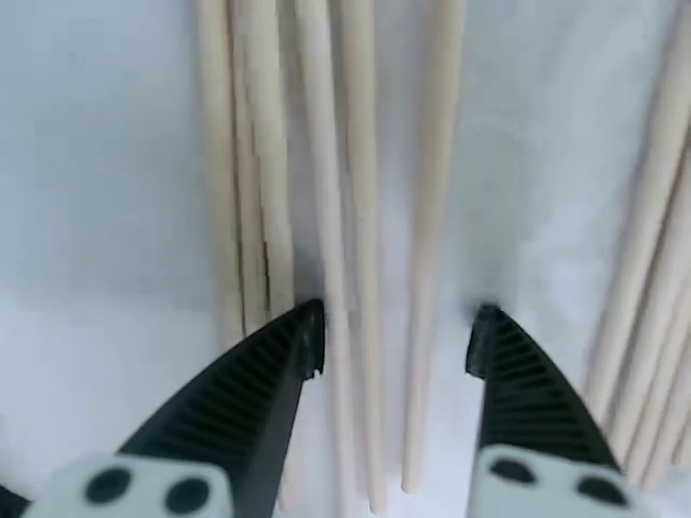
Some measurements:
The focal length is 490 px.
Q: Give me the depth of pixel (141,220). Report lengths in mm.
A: Roughly 124 millimetres.
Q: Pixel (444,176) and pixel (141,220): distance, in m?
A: Just about 0.075 metres.
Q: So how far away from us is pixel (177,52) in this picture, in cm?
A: I'd estimate 10.2 centimetres.
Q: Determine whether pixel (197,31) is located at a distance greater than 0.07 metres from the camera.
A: yes
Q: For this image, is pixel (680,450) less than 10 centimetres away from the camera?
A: no
